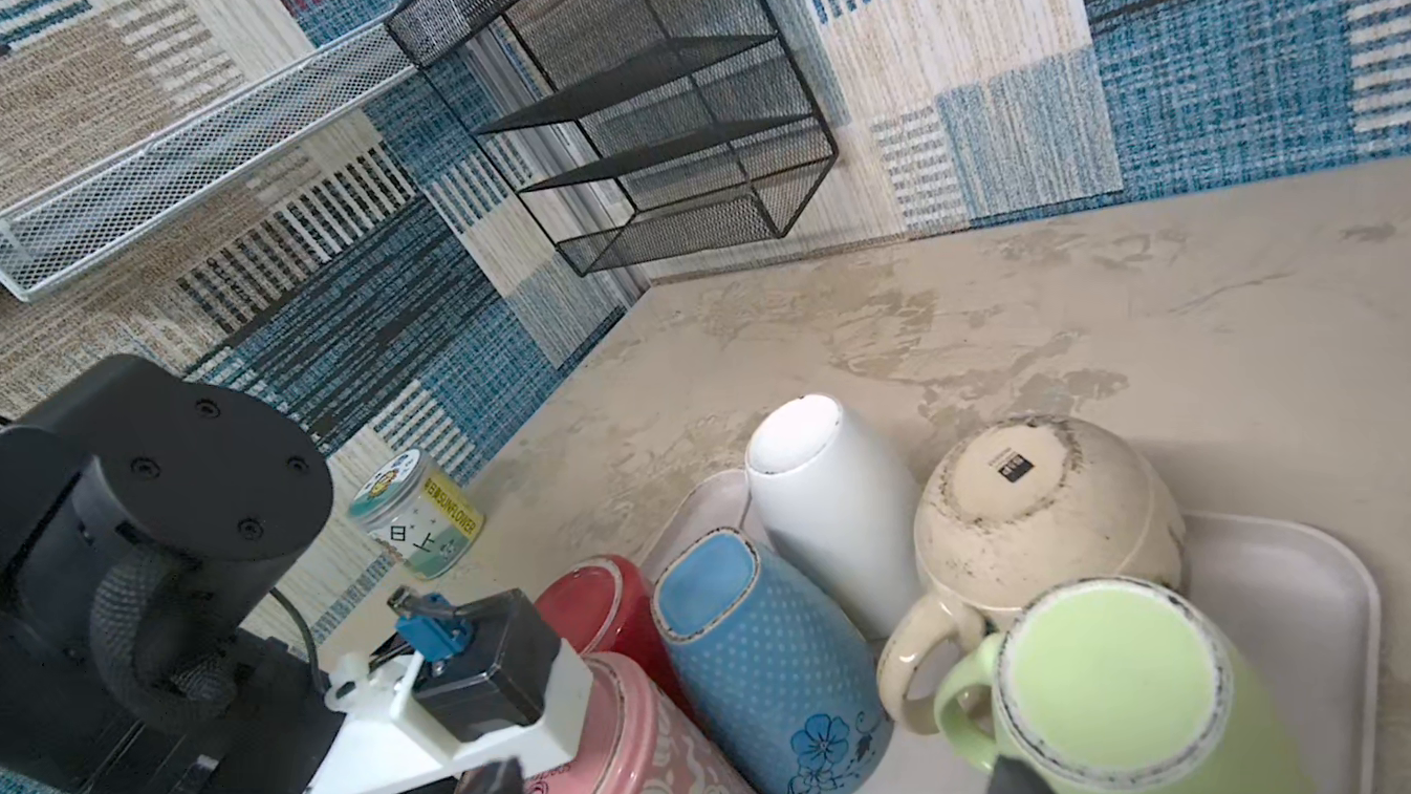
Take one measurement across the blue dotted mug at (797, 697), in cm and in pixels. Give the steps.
True size ≈ 12.0 cm
Edges: (676, 559), (866, 776)
Size in the image = √((866 − 676)² + (776 − 559)²) = 288 px
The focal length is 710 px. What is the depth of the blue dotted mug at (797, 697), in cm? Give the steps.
Depth = focal length × true size ÷ size in the image = 710 × 12.0 ÷ 288 = 29.6 cm
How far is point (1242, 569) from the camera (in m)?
0.295
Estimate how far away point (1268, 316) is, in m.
0.388
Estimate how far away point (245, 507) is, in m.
0.198
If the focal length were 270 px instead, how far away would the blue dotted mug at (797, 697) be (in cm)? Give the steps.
Depth = focal length × true size ÷ size in the image = 270 × 12.0 ÷ 288 = 11.2 cm
